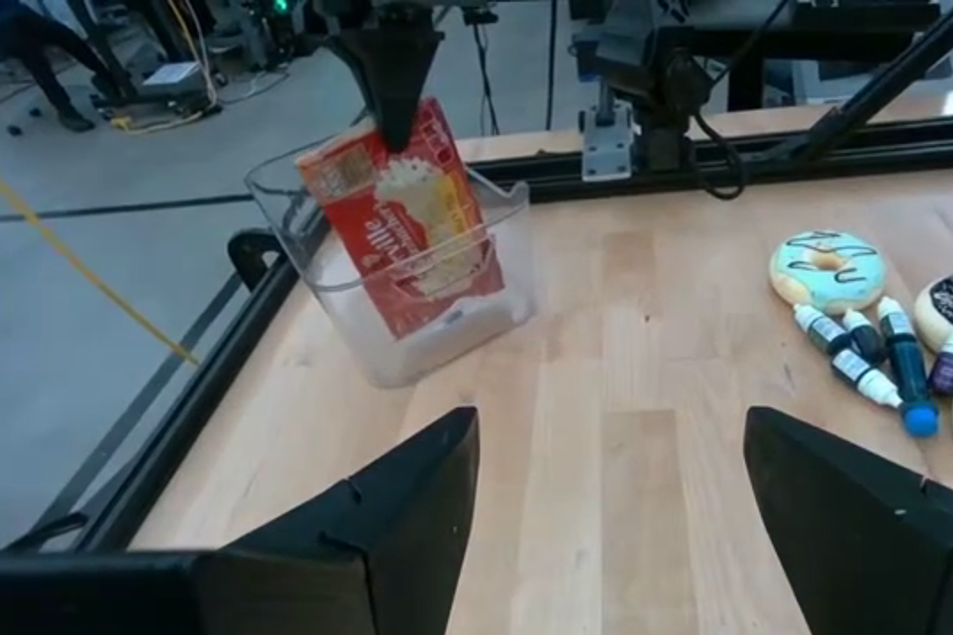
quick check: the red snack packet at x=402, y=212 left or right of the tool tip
Left
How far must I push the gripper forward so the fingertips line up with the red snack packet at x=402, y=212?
Approx. 0.295 m
